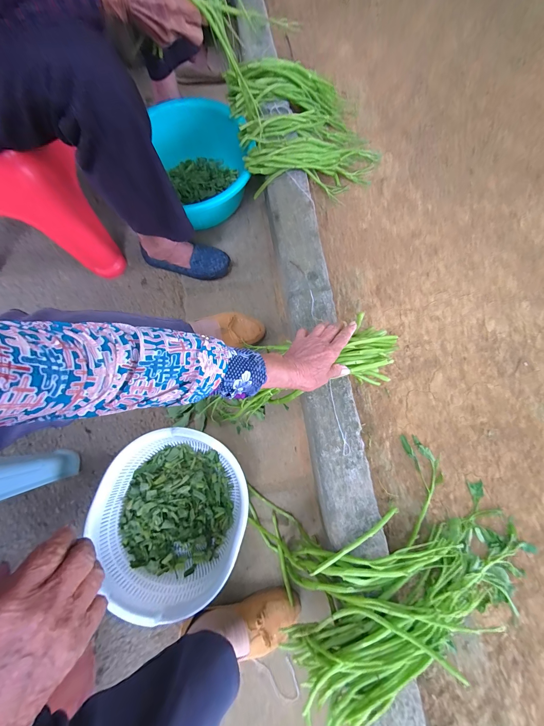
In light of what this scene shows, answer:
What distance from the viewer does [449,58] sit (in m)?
0.87

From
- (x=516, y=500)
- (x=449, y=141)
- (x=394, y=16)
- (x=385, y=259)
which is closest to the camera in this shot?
(x=516, y=500)

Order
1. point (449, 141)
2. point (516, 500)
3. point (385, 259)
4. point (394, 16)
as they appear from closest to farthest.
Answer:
point (516, 500), point (385, 259), point (449, 141), point (394, 16)

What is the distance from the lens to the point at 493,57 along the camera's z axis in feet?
2.82

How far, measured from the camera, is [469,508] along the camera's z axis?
1.794ft

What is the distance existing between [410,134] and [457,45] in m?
0.39

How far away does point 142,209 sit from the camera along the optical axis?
1.661 feet

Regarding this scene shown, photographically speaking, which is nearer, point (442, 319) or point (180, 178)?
point (442, 319)

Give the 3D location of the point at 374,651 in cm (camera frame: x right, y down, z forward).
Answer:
(14.5, 40.9, 40.9)

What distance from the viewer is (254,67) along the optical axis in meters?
0.69

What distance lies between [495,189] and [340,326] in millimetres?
658

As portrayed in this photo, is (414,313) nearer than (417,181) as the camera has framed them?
Yes

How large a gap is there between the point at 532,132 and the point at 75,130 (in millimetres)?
1109

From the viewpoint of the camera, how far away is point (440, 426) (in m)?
0.59

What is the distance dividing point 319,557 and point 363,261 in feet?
2.05

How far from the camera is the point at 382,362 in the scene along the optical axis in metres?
0.48

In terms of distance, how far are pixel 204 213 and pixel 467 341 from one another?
0.68 meters

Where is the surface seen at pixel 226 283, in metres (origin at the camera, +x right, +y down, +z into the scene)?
(-0.121, -0.210, 0.766)

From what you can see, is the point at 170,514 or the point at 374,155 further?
the point at 374,155

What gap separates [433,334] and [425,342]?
2.5 cm

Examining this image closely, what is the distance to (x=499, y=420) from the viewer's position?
1.928 feet

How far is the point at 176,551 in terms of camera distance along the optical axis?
1.955ft

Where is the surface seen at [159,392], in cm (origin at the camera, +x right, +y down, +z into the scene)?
(-11.5, 3.0, 29.4)
